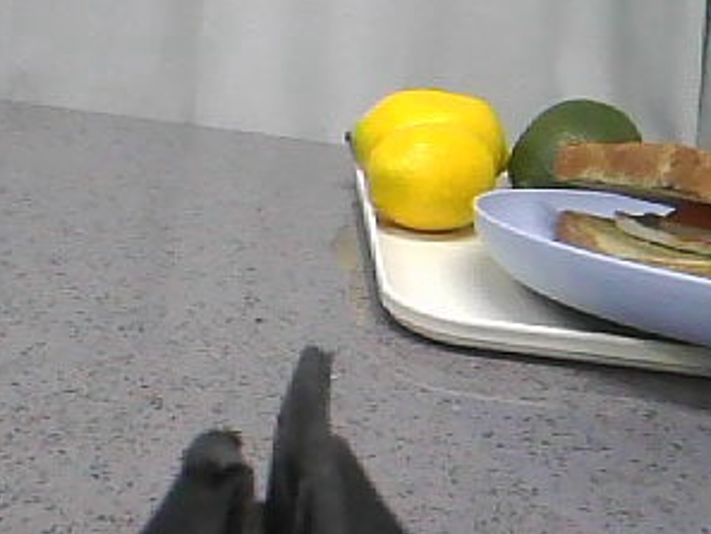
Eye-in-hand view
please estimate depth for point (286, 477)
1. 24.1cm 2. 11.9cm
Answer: 2
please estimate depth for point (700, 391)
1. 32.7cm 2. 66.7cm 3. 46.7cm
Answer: 3
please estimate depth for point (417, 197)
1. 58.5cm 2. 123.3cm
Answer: 1
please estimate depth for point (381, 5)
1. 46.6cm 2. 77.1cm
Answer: 2
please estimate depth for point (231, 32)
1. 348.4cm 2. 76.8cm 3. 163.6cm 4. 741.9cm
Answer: 2
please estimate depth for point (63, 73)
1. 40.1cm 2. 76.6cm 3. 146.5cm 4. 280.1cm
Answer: 2
